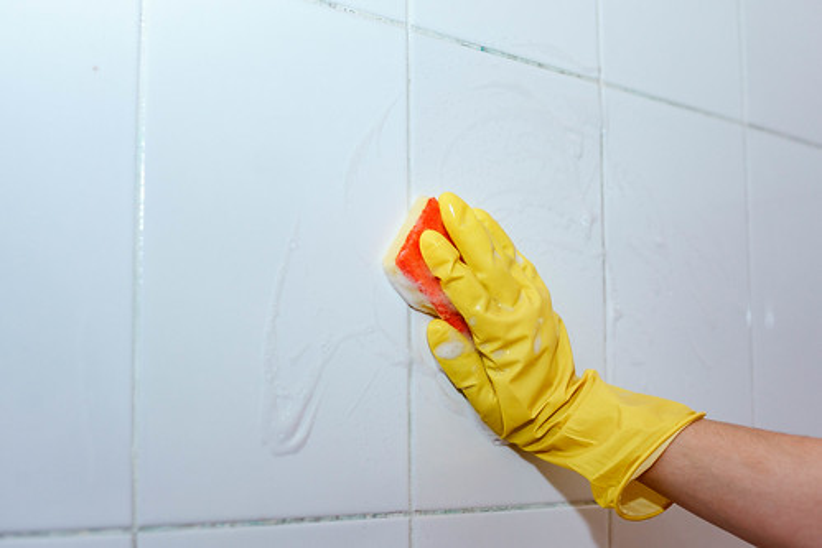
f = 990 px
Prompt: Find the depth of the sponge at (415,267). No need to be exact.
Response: approximately 66 cm

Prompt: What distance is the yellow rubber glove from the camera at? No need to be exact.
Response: approximately 67 cm

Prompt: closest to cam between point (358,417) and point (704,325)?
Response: point (358,417)

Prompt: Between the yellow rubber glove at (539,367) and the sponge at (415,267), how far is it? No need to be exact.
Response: approximately 11 cm

